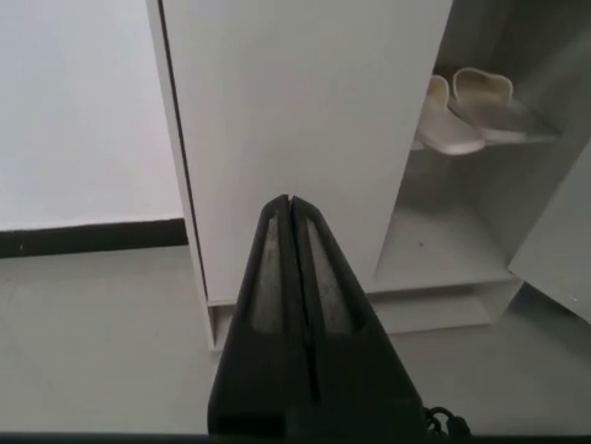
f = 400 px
(1) closer one? the pale slippers located at (469, 110) / the spot at (145, 242)
Solution: the pale slippers located at (469, 110)
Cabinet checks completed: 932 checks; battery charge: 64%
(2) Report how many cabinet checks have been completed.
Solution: 932 cabinet checks have been completed.
(3) Find the depth of the spot at (28, 90).
Solution: ~581 mm
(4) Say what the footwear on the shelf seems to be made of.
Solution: It seems to be made of smooth plastic or foam rubber.
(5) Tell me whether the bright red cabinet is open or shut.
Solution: The cabinet is white or pale grey rather than bright red, and its right-hand side is open.
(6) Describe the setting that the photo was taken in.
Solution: Indoors, on a plain grey floor
